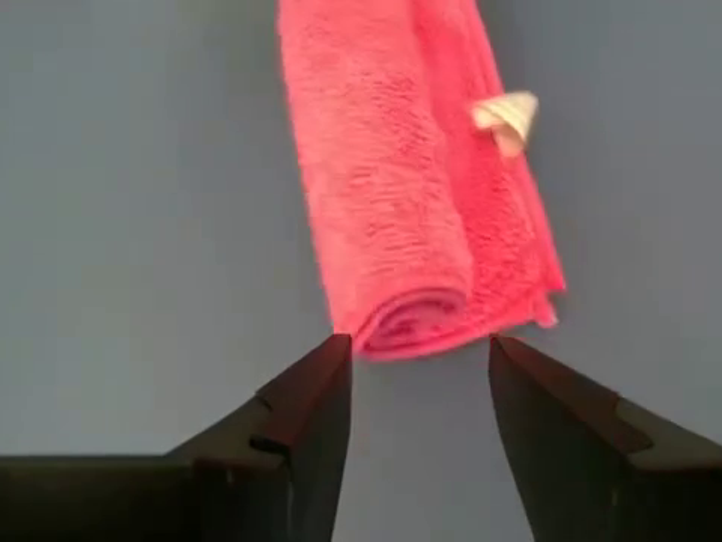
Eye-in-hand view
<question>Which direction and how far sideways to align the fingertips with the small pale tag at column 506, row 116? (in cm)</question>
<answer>right 3.3</answer>
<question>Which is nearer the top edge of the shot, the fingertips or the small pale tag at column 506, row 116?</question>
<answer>the small pale tag at column 506, row 116</answer>
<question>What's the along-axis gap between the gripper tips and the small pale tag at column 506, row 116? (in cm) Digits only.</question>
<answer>6.9</answer>
